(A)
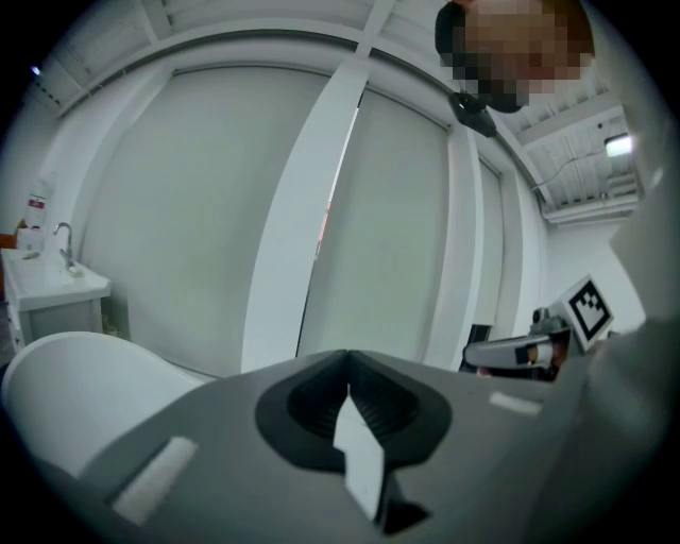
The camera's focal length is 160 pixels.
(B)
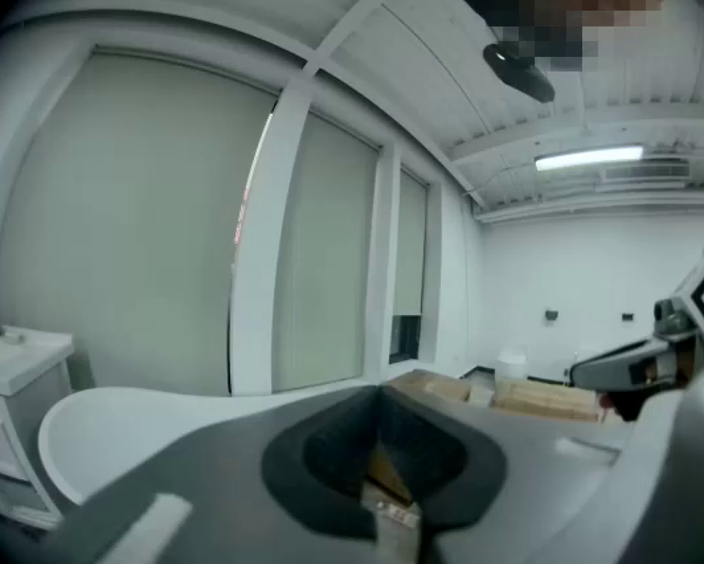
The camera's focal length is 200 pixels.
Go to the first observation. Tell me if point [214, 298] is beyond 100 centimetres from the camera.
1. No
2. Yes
1. No
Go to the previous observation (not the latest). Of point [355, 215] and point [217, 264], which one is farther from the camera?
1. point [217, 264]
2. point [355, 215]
2. point [355, 215]
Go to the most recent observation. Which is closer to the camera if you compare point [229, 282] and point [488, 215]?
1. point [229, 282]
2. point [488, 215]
1. point [229, 282]
